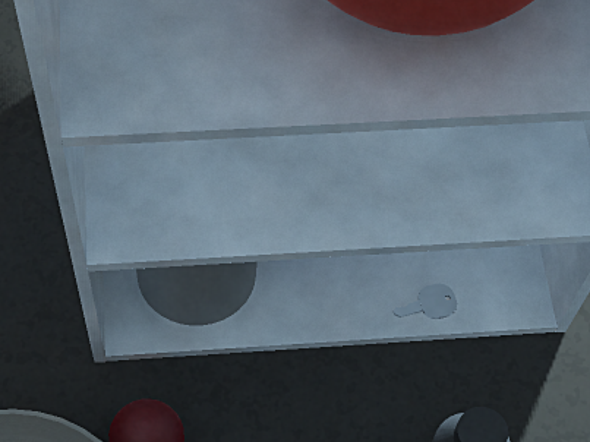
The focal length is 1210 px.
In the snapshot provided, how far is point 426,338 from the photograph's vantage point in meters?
0.840

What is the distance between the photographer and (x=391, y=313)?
84.2 cm

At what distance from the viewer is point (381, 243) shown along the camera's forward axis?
2.362ft

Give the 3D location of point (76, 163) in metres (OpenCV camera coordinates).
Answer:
(-0.122, -0.032, 0.676)

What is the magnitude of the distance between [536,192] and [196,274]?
8.56 inches

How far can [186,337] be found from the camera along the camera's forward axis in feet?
2.703

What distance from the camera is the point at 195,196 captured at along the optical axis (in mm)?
729

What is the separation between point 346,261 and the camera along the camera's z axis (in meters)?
0.861

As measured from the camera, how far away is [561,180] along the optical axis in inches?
29.53

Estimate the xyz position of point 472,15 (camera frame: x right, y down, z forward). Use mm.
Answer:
(82, -96, 570)

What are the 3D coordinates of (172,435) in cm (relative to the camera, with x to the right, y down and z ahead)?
(-7.8, 13.5, 75.3)

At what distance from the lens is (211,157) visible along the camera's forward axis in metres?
0.744

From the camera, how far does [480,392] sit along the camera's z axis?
32.44 inches
